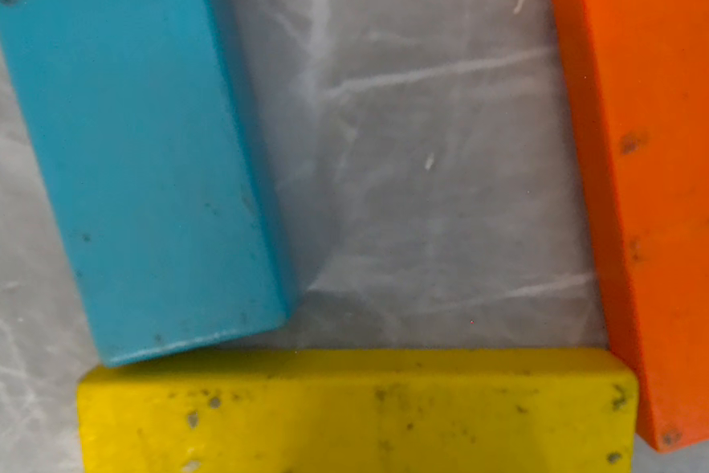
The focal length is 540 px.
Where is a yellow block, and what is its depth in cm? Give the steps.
Position in the image: (242, 449)
Opposite edges: (84, 455), (633, 437)
Span in the image = √((633 − 84)² + (455 − 437)²) = 549 px
True span ≈ 9.0 cm
Depth = focal length × true span ÷ span in the image = 540 × 9.0 ÷ 549 = 8.9 cm
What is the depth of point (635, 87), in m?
0.082
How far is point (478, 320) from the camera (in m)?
0.102
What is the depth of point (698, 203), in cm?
8.7
